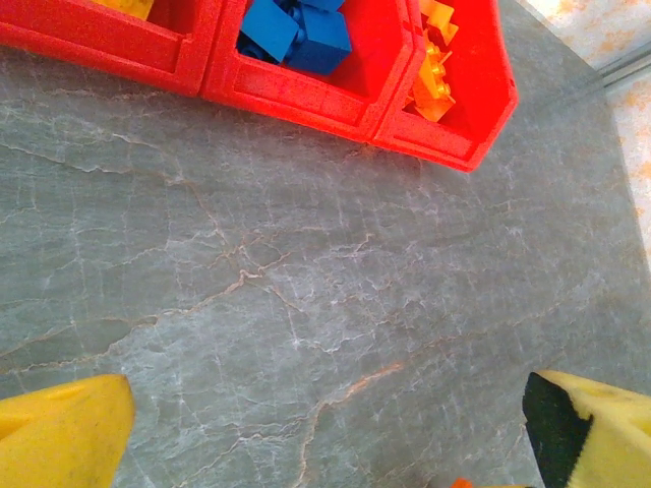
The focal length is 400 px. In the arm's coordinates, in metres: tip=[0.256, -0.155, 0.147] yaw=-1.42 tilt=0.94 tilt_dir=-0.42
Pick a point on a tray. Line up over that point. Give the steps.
Tray: at (306, 96)
Going straight down, the gripper lands at: (165, 380)
Offset right in the picture ≈ 0.055 m
Offset up in the picture ≈ 0.166 m
Picture right, in the arm's axes = (cos(yaw), sin(yaw)) = (cos(-1.42), sin(-1.42)) = (0.150, -0.989)
Picture up, in the arm's axes = (-sin(yaw), cos(yaw)) = (0.989, 0.150)
Move = offset right * picture right + offset up * picture up = 0.055 * (0.150, -0.989) + 0.166 * (0.989, 0.150) = (0.172, -0.029) m
Goal = tip + move = (0.256, -0.155) + (0.172, -0.029) = (0.428, -0.184) m
Distance to move = sqrt(0.172^2 + (-0.029)^2) = 0.174 m
Lined up before moving (within 0.02 m)? 0.174 >= 0.02, so no
